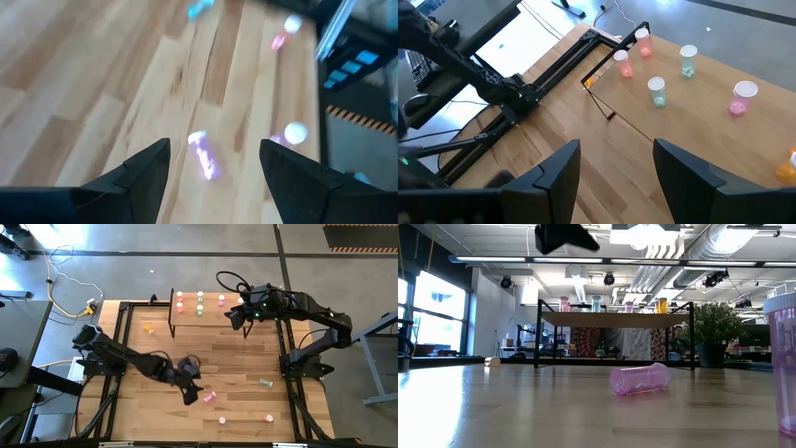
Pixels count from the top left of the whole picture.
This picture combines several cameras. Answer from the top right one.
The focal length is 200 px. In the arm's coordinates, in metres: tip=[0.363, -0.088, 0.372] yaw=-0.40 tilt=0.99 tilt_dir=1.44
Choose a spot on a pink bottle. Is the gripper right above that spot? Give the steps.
Pink bottle: at (740, 98)
Where the gripper would land: (667, 206)
Error right in the image ≈ 0.125 m
Error up in the image ≈ 0.127 m
Image right, in the arm's axes = (cos(yaw), sin(yaw)) = (cos(-0.40), sin(-0.40)) = (0.921, -0.389)
Image up, in the arm's axes = (-sin(yaw), cos(yaw)) = (0.389, 0.921)
Move = error right × image right + error up × image up = 0.125 × (0.921, -0.389) + 0.127 × (0.389, 0.921) = (0.165, 0.068) m
New position = tip + move = (0.363, -0.088) + (0.165, 0.068) = (0.528, -0.020) m
Length of the move = √(0.165² + 0.068²) = 0.178 m
Lined up (within 0.02 m)? 0.178 ≥ 0.02, so no
